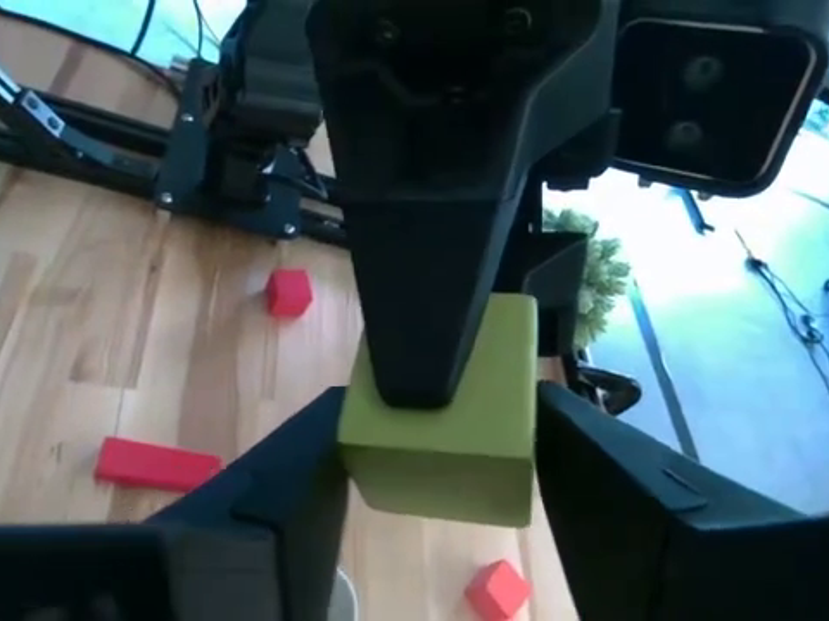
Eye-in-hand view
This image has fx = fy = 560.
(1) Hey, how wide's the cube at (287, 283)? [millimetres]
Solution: 38 mm
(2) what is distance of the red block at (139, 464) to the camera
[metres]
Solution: 0.358 m
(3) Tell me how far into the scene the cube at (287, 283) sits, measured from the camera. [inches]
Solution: 18.5 in
